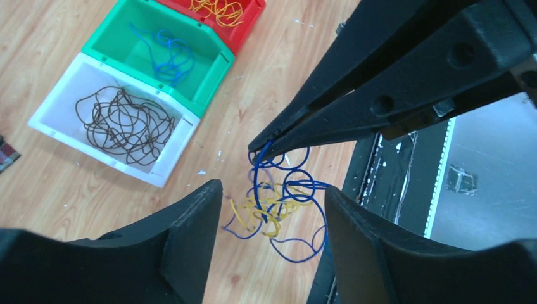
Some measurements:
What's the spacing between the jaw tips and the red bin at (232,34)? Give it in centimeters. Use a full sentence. The gap between the jaw tips and the red bin at (232,34) is about 37.2 centimeters.
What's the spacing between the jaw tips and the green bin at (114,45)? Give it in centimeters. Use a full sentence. The gap between the jaw tips and the green bin at (114,45) is about 41.1 centimeters.
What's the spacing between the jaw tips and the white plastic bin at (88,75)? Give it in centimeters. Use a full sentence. The gap between the jaw tips and the white plastic bin at (88,75) is about 38.5 centimeters.
